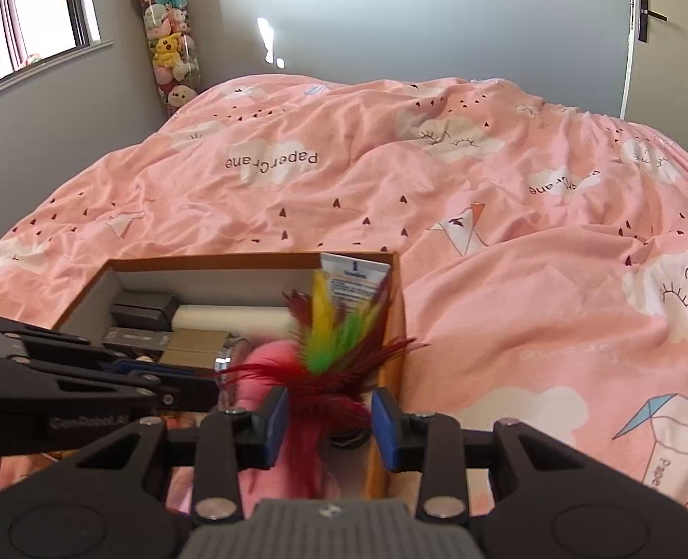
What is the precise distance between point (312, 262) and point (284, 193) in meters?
0.304

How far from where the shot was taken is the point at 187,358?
0.312 metres

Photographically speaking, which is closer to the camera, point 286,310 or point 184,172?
point 286,310

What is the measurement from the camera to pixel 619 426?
0.171 meters

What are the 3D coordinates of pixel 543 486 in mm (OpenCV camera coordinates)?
(37, 37, 56)

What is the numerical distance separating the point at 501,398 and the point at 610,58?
6.812ft

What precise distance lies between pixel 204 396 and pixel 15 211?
1727 mm

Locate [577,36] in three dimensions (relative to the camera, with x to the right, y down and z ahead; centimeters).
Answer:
(116.0, -122.6, 138.9)

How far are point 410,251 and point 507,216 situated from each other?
166mm

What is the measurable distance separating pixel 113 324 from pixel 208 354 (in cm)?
14.4

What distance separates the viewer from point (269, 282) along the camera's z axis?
33.4 cm

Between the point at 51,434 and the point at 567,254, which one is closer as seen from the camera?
the point at 51,434

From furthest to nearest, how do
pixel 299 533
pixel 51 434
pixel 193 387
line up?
1. pixel 193 387
2. pixel 51 434
3. pixel 299 533

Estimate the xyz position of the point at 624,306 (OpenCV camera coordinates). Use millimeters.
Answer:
(296, 23, 331)

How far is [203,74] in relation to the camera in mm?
2072

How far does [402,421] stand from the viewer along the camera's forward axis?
95 millimetres

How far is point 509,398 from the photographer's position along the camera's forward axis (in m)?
0.235

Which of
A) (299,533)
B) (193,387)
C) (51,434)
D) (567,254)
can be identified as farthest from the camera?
(567,254)

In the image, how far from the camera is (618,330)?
299 millimetres

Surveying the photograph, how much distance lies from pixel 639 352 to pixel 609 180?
1.424ft

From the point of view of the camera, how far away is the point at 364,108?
717 mm

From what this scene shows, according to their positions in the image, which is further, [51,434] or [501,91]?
[501,91]

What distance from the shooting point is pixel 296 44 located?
73.22 inches
